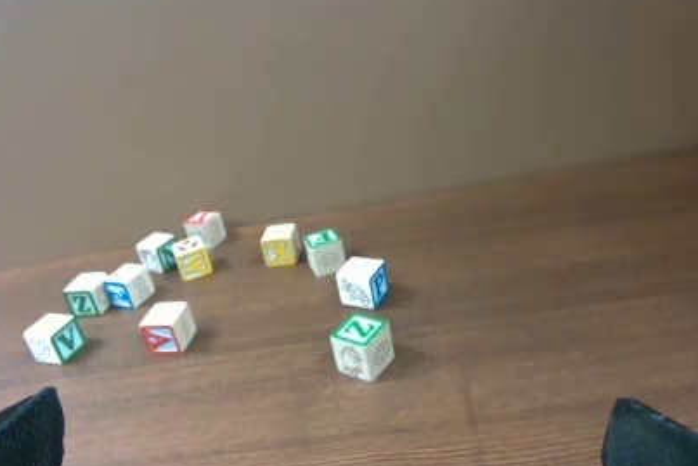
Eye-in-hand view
Does the pale cube located at <361, 338> measure less than 2 centimetres from side to side? Format: JSON
=> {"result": false}
